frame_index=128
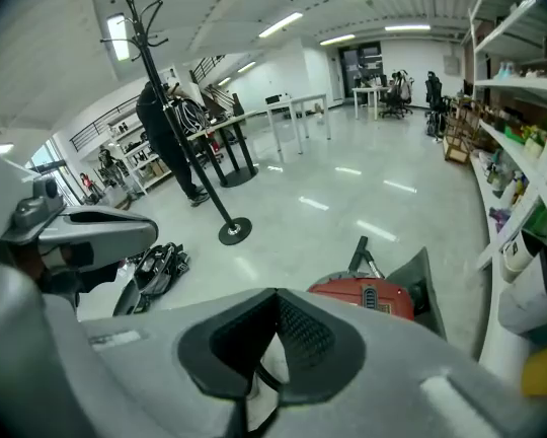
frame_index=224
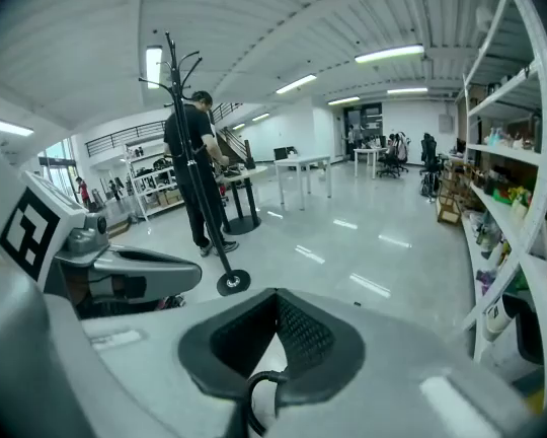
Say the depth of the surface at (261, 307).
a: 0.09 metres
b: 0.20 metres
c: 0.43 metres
a: 0.09 metres

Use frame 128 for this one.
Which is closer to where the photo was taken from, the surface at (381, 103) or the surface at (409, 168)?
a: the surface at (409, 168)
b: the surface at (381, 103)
a: the surface at (409, 168)

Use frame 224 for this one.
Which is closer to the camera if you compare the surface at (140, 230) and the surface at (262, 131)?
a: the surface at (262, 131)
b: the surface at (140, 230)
b: the surface at (140, 230)

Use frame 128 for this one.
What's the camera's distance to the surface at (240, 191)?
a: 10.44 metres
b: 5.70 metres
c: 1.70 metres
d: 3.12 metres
c: 1.70 metres

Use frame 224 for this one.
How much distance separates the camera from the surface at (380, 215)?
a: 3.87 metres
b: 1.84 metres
b: 1.84 metres

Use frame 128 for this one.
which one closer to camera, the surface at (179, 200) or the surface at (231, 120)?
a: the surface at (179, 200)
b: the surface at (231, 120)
b: the surface at (231, 120)

